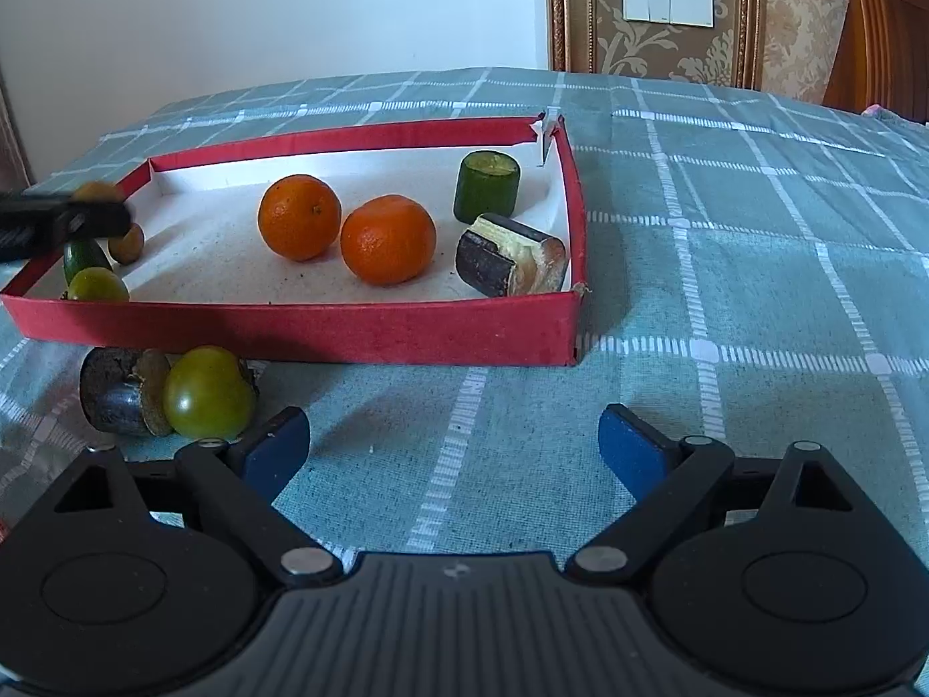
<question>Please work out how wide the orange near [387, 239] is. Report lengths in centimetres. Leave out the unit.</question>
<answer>4.4</answer>
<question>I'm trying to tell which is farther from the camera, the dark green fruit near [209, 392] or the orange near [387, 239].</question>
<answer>orange</answer>
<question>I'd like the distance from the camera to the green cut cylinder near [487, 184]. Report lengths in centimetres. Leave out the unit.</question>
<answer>25.5</answer>
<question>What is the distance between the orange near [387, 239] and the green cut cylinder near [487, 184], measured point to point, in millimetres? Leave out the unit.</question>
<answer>69</answer>
